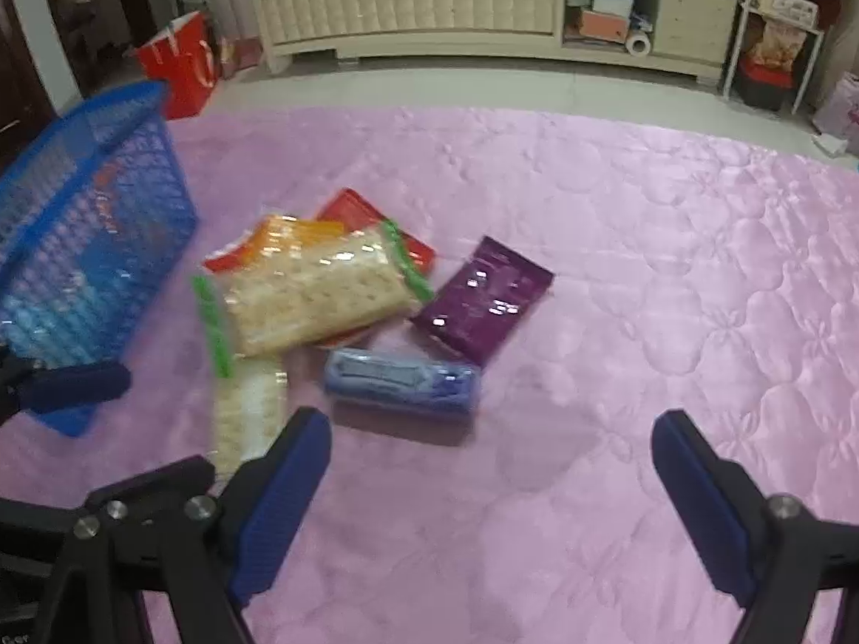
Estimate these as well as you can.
The camera sees the purple packet seen at (474,312) at a depth of twenty-five centimetres.
The camera sees the pink cloth seen at (498,586) at a depth of seventeen centimetres.
The camera sees the red bag seen at (178,55) at a depth of one hundred fifteen centimetres.
Measured in 3D, the distance from the purple packet seen at (474,312) to the red bag seen at (178,55) is one hundred sixty-four centimetres.
Side to side, the width of the purple packet seen at (474,312) is about five centimetres.
